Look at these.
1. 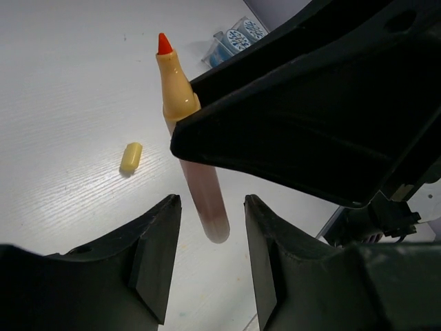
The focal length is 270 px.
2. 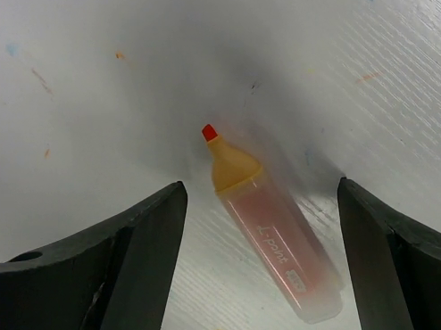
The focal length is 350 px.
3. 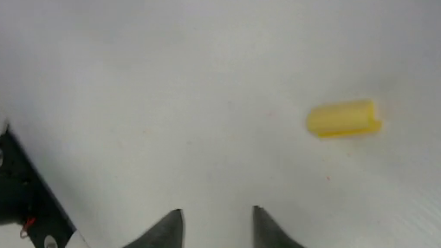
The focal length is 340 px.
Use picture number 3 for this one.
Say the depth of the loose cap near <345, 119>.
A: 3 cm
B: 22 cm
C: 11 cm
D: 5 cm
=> B
